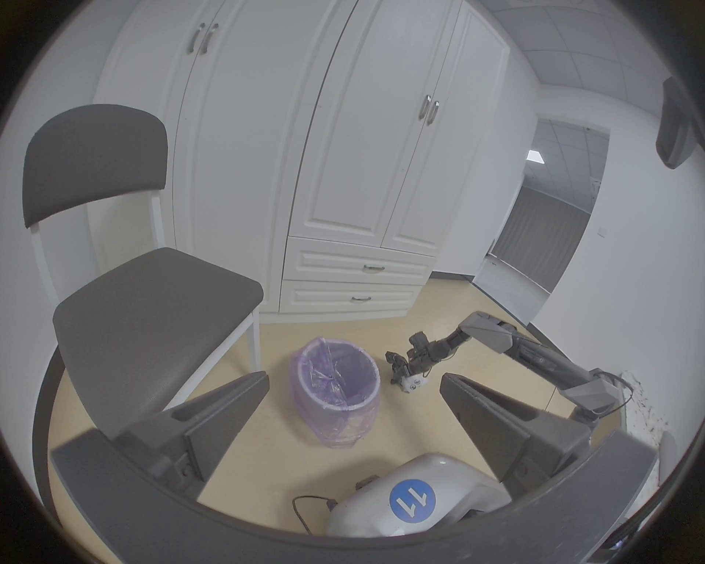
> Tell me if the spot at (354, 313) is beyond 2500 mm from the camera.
No
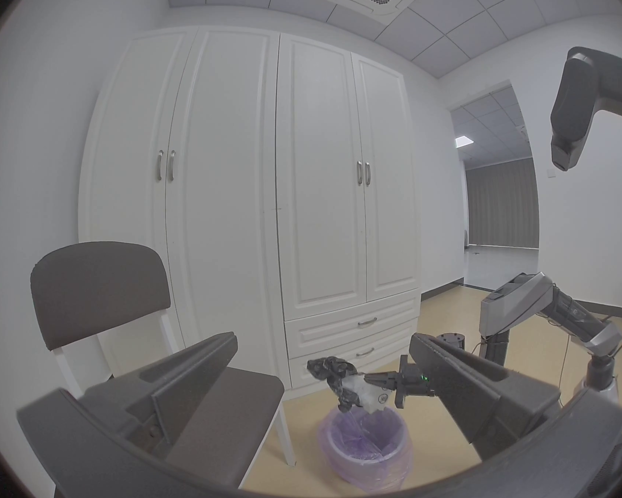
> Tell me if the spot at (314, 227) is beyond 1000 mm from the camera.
No
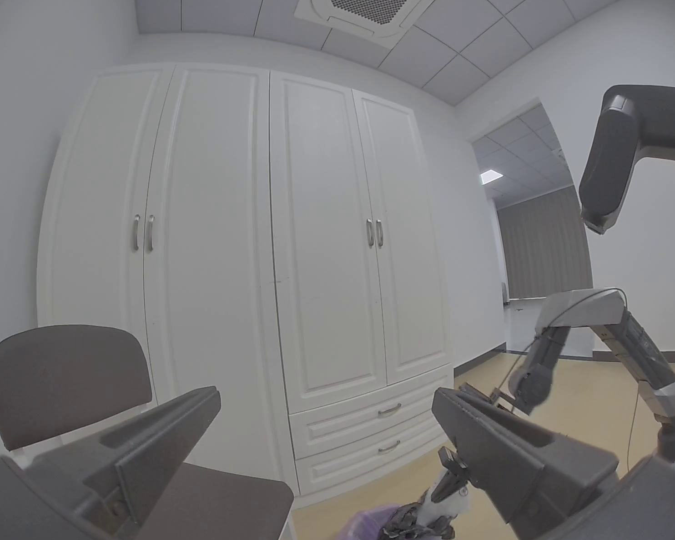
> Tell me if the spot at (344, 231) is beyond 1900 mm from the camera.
No
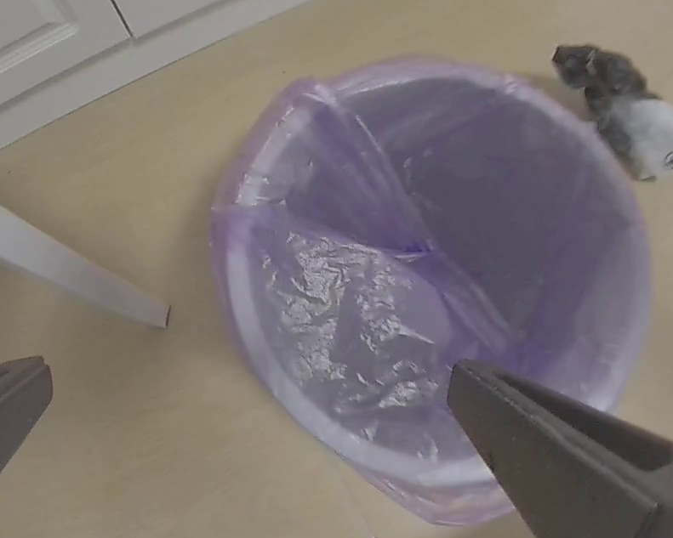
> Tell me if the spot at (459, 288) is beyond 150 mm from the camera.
Yes
